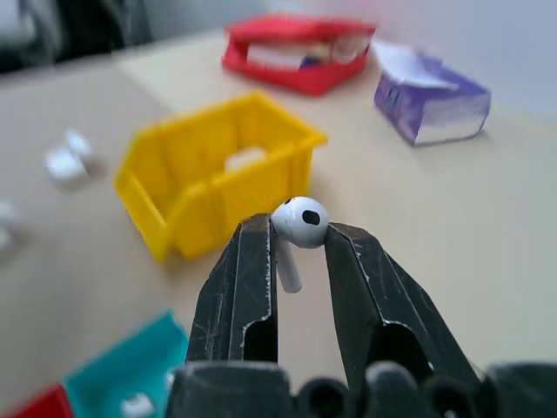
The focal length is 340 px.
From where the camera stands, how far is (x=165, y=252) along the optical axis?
0.970ft

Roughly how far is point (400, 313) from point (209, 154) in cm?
33.8

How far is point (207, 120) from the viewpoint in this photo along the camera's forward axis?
13.94 inches

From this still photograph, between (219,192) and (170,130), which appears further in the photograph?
(170,130)

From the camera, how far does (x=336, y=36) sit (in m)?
0.527

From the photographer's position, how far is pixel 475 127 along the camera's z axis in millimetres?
434

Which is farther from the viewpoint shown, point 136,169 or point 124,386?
point 136,169

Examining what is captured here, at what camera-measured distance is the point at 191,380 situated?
47 millimetres

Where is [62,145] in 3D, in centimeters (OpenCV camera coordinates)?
(-25.6, -7.4, 40.5)

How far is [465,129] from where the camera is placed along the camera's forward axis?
431mm

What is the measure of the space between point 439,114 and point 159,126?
1.048 feet

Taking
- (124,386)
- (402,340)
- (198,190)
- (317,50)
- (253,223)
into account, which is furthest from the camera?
(317,50)

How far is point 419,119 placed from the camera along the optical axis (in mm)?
413

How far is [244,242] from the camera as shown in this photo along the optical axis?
2.96 inches

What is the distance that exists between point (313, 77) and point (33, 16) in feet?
3.126

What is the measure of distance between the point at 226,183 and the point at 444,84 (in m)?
0.297

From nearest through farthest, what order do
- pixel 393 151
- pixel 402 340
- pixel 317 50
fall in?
pixel 402 340, pixel 393 151, pixel 317 50

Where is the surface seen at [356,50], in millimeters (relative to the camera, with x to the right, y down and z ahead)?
(125, -248, 540)

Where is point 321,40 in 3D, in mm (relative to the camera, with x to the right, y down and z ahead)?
(68, -256, 523)

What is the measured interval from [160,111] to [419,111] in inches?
13.38

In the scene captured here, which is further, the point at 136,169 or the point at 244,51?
the point at 244,51

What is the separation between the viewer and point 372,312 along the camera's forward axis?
0.061 meters

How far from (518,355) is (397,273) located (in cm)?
24.3
